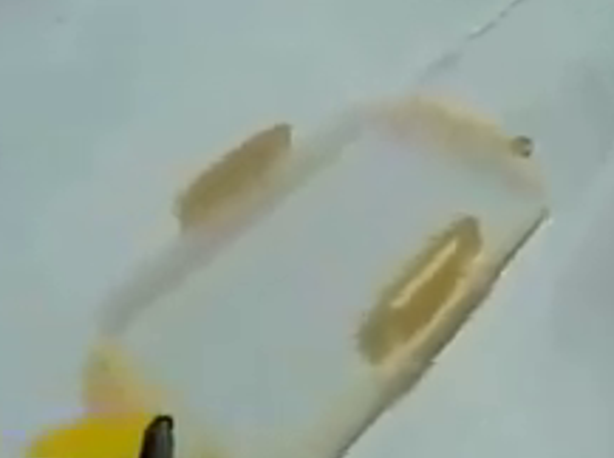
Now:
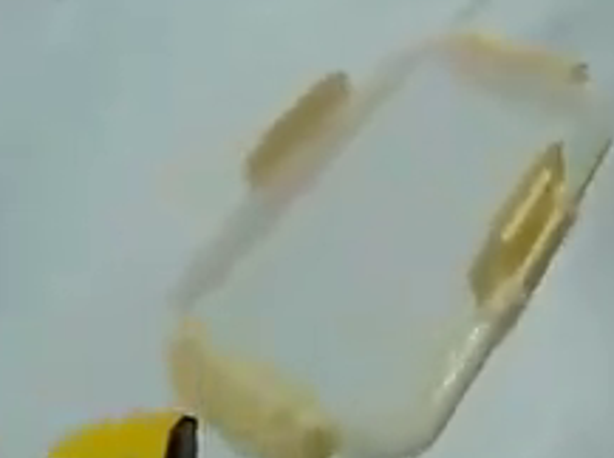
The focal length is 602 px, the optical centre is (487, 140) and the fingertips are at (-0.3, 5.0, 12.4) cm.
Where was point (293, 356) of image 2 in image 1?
[197, 390]
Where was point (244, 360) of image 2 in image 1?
[153, 388]
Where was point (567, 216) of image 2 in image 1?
[479, 287]
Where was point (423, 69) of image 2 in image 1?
[364, 136]
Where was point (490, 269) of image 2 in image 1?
[385, 333]
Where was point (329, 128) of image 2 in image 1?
[269, 180]
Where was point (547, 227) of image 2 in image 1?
[452, 297]
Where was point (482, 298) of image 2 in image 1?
[375, 359]
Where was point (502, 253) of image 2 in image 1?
[395, 319]
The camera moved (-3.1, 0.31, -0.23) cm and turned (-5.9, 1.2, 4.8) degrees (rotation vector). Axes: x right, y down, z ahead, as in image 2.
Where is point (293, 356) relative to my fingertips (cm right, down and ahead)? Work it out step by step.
Match in image 1: (197, 390)
Lens distortion: too large to triangulate
Estimated depth ~ 18.2 cm
Right of the camera ~ -6.4 cm
Down from the camera ~ 7.1 cm
From the fingertips = (right, down, depth) - fingertips = (-6.4, 7.1, 18.2) - (-0.3, 5.0, 12.4) = (-6.1, 2.1, 5.8) cm
Between the fingers? no
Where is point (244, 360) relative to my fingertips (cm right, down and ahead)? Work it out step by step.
Match in image 1: (153, 388)
Lens distortion: too large to triangulate
Estimated depth ~ 18.0 cm
Right of the camera ~ -8.1 cm
Down from the camera ~ 7.4 cm
From the fingertips = (right, down, depth) - fingertips = (-8.1, 7.4, 18.0) - (-0.3, 5.0, 12.4) = (-7.8, 2.4, 5.6) cm
Between the fingers? no
